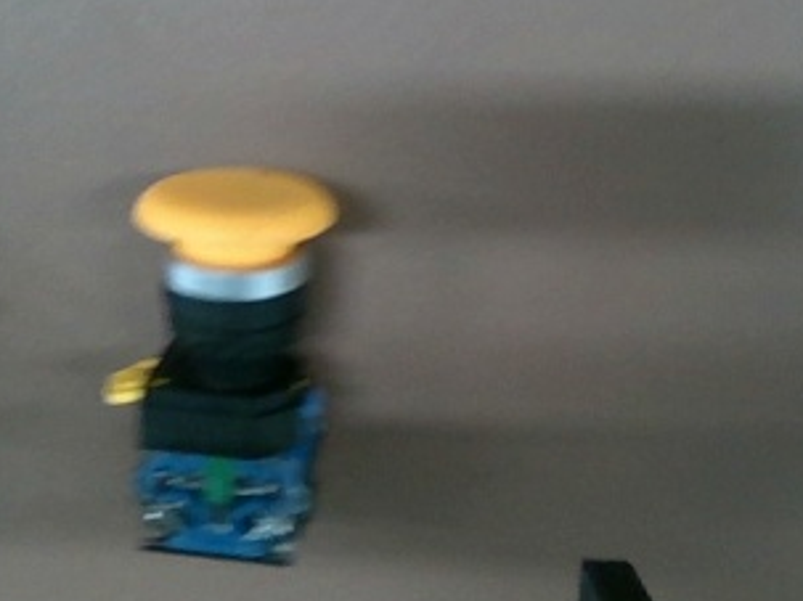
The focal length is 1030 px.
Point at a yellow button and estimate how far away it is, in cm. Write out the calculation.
Position in the image: (223, 218)
Endpoints: (133, 218), (335, 218)
Size in pixels = 335 − 133 = 202 px
Real size ≈ 3.9 cm
Depth = focal length × real size ÷ size in pixels = 1030 × 3.9 ÷ 202 = 19.9 cm
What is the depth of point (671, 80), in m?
0.211
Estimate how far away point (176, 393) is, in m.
0.208
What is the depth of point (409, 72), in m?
0.216
